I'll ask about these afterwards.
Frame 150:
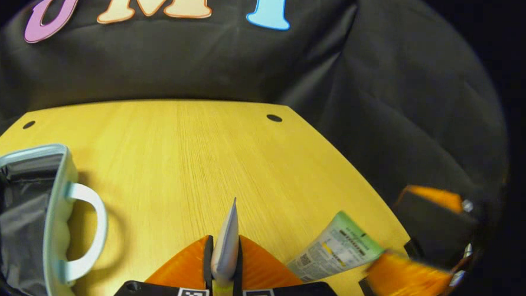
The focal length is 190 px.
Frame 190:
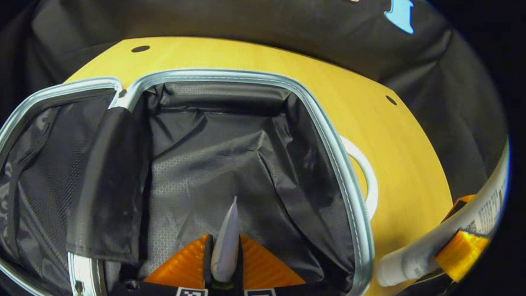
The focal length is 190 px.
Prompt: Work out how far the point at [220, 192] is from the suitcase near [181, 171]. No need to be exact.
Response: 5 cm.

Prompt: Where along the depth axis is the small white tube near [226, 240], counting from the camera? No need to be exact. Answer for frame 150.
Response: 10 cm.

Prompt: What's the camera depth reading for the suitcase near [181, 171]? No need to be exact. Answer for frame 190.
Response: 19 cm.

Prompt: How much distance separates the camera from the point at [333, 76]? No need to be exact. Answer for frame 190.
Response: 53 cm.

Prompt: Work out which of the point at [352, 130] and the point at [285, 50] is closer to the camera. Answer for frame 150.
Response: The point at [285, 50].

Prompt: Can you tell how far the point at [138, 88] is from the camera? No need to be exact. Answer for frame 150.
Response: 49 cm.

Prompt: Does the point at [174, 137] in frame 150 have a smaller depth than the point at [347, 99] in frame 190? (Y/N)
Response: Y.

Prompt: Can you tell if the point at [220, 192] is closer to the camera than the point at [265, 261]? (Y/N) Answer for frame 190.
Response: N.

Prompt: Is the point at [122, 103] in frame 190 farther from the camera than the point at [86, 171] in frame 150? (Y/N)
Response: N.

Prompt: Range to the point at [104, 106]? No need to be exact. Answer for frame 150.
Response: 43 cm.

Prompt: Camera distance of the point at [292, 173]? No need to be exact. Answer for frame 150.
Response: 39 cm.

